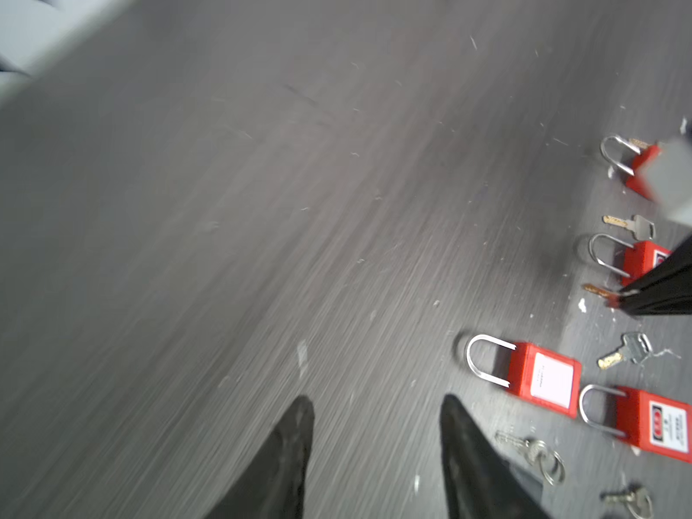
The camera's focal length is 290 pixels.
- Distance (the spot at pixel (228, 29), the spot at pixel (171, 283)) (cm): 24.4
- Distance (the spot at pixel (344, 219), the spot at pixel (635, 478)) (cm): 29.8
- Distance (the spot at pixel (268, 210), the spot at pixel (507, 153)) (cm): 23.3
- depth to the spot at pixel (344, 219) (cm): 25.4
- the spot at pixel (257, 322) depth (from camera) (cm): 23.5
- the spot at pixel (171, 283) or the spot at pixel (228, 29) farther away: spot at pixel (228, 29)
- the spot at pixel (507, 153) distance to camera (cm): 26.9
